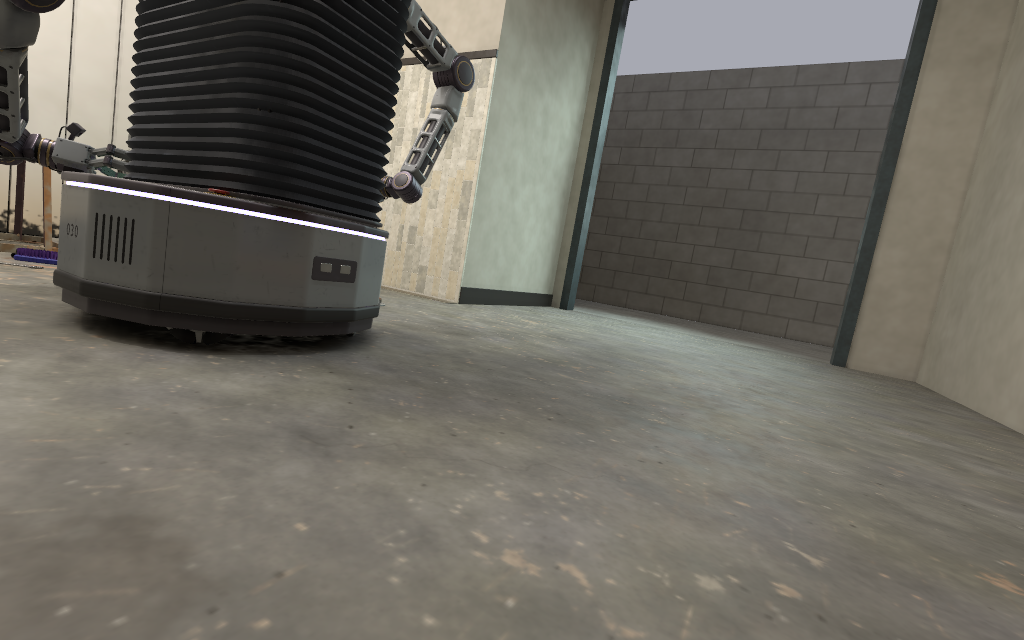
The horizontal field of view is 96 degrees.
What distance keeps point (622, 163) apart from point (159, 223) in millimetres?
5184

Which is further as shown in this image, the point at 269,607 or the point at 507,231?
the point at 507,231

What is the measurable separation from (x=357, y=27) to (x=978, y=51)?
2.972 metres

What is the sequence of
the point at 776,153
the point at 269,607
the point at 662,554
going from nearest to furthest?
the point at 269,607 → the point at 662,554 → the point at 776,153

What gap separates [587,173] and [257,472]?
3.082 meters

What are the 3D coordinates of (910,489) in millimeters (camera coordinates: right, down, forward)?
(590, 251, 685)

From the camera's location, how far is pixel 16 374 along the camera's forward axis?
0.551 m

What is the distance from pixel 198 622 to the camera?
0.844ft

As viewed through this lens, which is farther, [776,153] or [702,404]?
[776,153]

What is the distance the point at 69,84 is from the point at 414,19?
204.1 centimetres

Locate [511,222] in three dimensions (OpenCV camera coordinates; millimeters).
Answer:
(-3, -561, 2663)

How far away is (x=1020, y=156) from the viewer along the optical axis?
69.41 inches

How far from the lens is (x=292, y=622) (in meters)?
0.268

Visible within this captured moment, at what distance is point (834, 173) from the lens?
14.145ft

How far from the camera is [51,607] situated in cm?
25.1

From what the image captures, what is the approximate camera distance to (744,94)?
4.672 m

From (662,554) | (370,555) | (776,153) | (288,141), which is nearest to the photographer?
(370,555)

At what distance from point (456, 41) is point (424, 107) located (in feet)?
1.174

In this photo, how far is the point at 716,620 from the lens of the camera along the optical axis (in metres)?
0.330

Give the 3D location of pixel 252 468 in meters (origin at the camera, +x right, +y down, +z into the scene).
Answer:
(-0.241, 0.138, 0.429)

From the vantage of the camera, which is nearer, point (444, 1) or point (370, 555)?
point (370, 555)

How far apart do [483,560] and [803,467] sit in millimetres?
583

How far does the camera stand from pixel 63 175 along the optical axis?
776 millimetres
